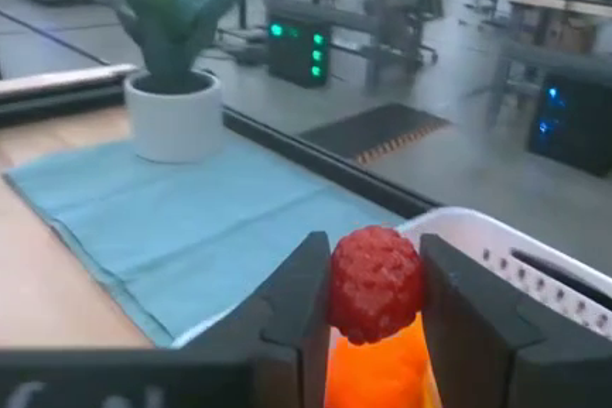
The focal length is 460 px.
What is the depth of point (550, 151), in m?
2.659
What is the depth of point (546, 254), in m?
0.251
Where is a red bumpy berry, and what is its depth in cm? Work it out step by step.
Location: (378, 281)
Edges: (372, 342), (381, 226)
Size in the image = sqrt((381 - 372)**2 + (342 - 226)**2) = 116 px
Actual size ~ 2.6 cm
Depth = focal length * actual size / size in the image = 460 * 2.6 / 116 = 10.3 cm
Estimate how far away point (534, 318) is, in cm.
6.4
